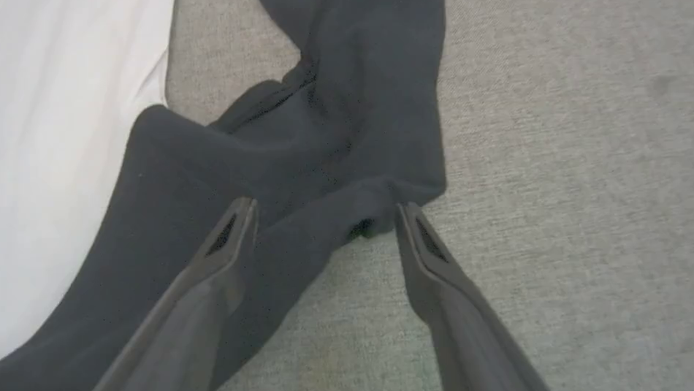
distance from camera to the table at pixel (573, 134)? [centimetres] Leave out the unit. 16.1
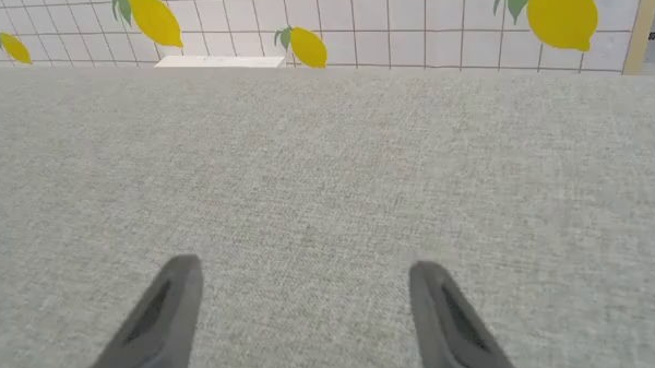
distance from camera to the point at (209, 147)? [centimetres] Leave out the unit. 23.2
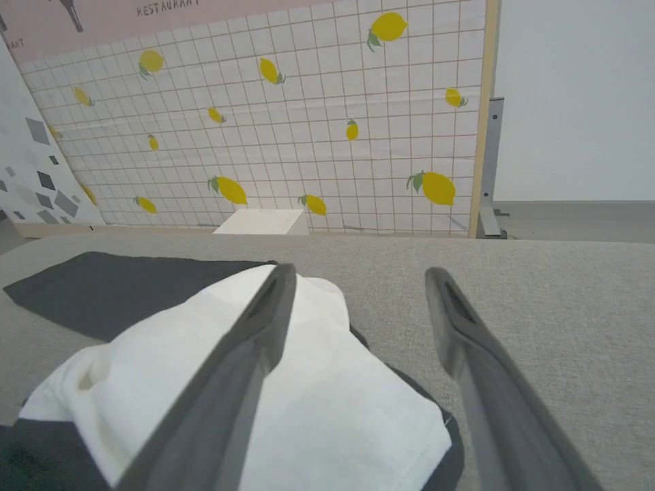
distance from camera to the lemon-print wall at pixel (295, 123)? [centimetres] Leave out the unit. 83.4
